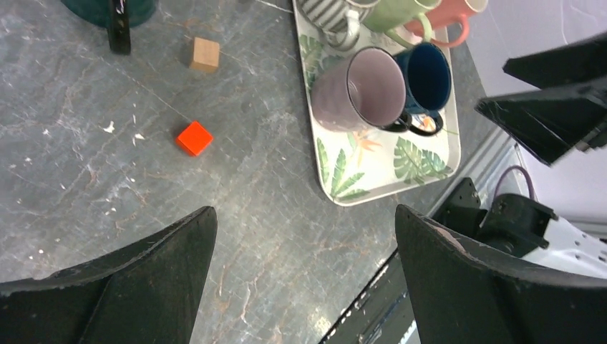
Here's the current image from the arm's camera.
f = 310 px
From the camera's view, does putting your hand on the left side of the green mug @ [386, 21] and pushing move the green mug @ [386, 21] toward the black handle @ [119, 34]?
No
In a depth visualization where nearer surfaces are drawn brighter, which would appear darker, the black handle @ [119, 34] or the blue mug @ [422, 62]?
The blue mug
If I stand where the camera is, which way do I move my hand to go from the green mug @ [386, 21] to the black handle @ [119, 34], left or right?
Left
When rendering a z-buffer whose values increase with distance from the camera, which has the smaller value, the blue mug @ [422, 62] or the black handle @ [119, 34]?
The black handle
